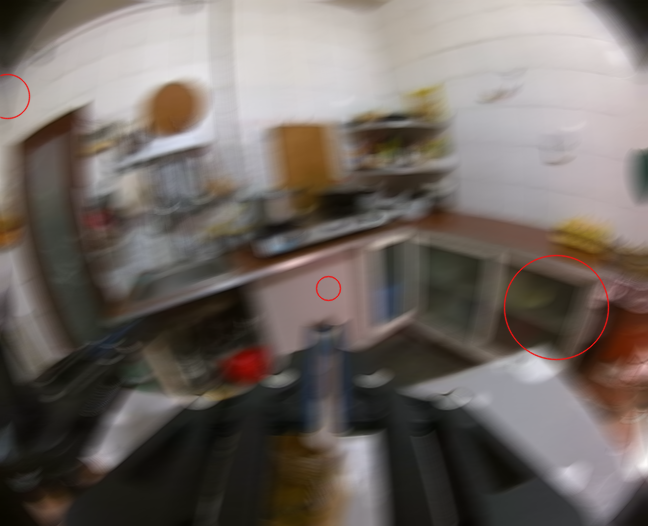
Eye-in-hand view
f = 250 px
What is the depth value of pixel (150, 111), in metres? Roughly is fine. Somewhere near 1.0 m.
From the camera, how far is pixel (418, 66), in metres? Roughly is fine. Looks like 1.4 m.
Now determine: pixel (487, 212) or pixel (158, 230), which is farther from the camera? Pixel (487, 212) is farther.
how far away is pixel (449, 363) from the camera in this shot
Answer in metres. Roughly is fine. The depth is 1.2 m.
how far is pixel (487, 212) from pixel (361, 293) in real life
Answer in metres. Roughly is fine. Just about 1.0 m.
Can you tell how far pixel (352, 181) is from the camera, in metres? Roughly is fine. About 1.8 m from the camera.
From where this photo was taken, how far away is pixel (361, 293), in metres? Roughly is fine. Roughly 1.4 m.
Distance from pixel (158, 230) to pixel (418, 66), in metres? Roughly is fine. Around 2.0 m, point to point.
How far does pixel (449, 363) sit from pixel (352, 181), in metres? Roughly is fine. approx 1.4 m
